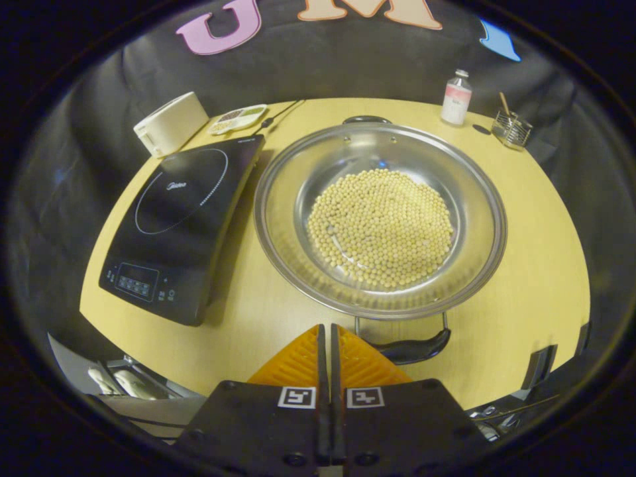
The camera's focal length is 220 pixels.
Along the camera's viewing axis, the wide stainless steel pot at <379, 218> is 26 cm out.
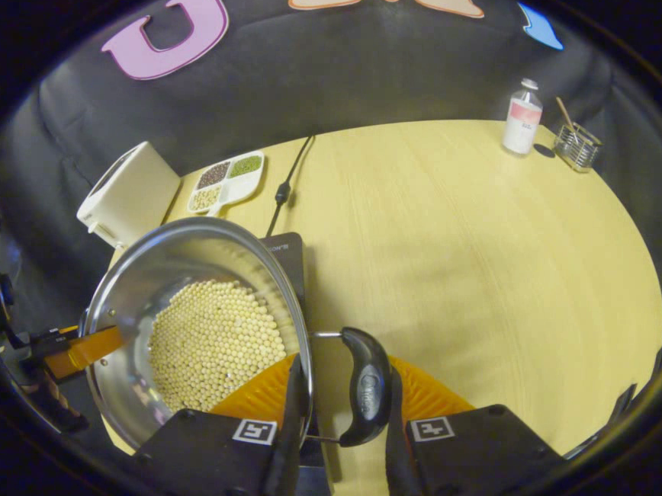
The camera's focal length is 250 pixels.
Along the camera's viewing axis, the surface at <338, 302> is 26 cm out.
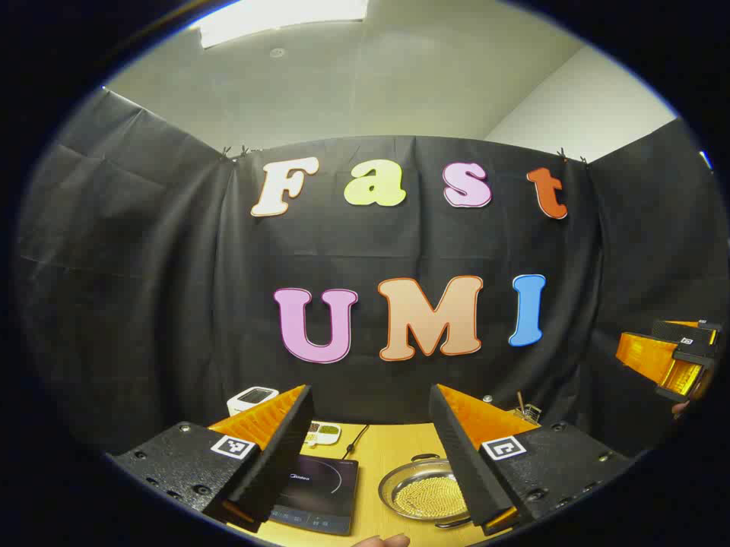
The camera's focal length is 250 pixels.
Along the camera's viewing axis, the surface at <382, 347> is 76 cm out.
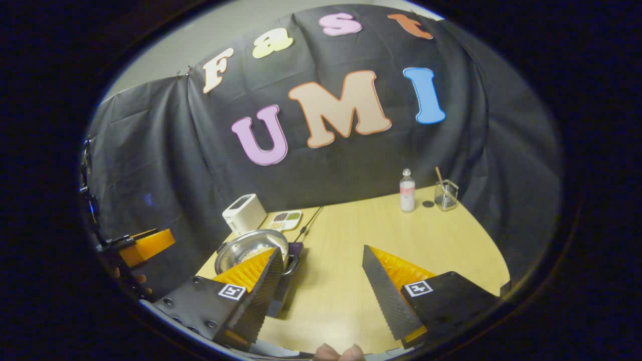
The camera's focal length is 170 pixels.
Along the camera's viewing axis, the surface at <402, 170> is 66 cm out.
